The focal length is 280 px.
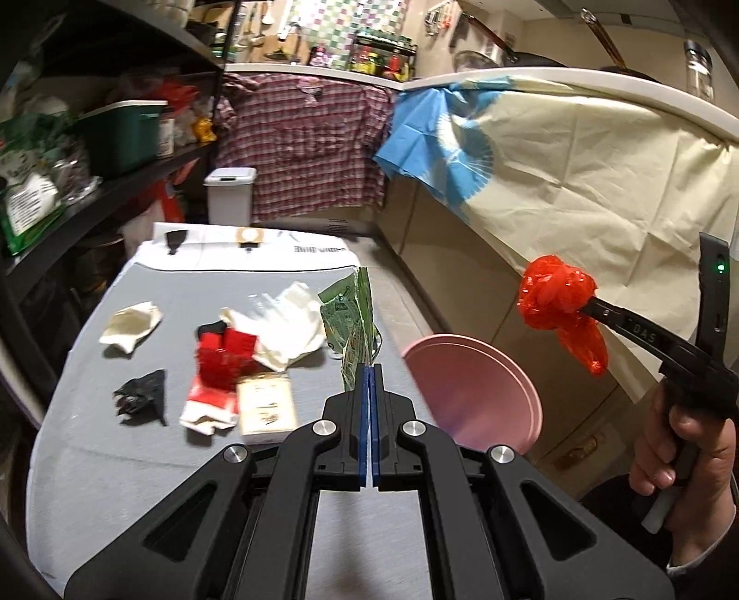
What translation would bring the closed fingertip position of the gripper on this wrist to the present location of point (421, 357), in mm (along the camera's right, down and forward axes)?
(89, 63, 346)

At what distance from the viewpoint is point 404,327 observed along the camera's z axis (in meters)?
0.948

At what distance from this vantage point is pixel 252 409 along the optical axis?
0.774ft

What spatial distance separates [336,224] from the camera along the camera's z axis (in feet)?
4.724

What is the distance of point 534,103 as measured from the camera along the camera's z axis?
0.394 meters

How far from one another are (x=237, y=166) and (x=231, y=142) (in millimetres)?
119

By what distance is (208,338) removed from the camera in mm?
241

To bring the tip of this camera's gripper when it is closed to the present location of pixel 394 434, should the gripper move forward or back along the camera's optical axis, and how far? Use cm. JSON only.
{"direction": "back", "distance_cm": 5.1}

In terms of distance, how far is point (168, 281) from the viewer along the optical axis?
1.282ft

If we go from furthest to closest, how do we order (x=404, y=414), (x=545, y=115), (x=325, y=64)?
(x=325, y=64) → (x=545, y=115) → (x=404, y=414)

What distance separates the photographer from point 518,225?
1.585 ft

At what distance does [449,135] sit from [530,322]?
68.8cm

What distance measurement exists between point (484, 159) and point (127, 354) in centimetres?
77.1

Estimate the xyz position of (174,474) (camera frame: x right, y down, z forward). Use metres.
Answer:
(-0.176, 0.156, 0.174)

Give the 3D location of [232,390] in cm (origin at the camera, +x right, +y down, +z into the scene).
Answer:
(-14.7, 9.6, 26.8)

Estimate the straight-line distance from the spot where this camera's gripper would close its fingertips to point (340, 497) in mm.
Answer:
158

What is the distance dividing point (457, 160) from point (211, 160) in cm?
102.7

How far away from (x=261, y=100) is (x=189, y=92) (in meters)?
0.381

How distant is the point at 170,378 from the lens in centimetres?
25.6

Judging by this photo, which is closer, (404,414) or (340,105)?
(404,414)

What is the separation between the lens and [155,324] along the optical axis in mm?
308

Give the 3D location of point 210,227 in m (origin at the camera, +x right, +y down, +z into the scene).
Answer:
(-0.325, -0.149, 0.502)

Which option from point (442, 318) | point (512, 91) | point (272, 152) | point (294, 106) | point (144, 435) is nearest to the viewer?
point (144, 435)

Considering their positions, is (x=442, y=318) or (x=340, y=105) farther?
(x=340, y=105)

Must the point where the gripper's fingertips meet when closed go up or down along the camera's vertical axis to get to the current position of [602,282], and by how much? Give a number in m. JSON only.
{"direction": "up", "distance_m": 0.062}

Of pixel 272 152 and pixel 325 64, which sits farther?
pixel 325 64

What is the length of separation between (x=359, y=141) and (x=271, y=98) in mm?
449
